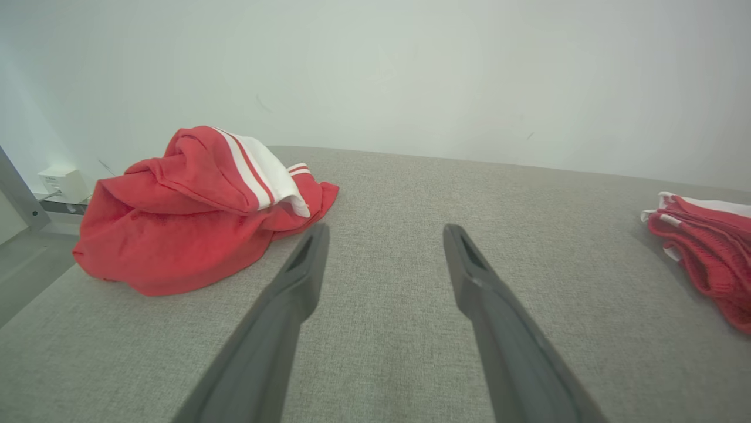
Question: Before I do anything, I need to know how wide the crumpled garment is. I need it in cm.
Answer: 10

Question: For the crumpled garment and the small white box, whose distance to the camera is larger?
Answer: small white box

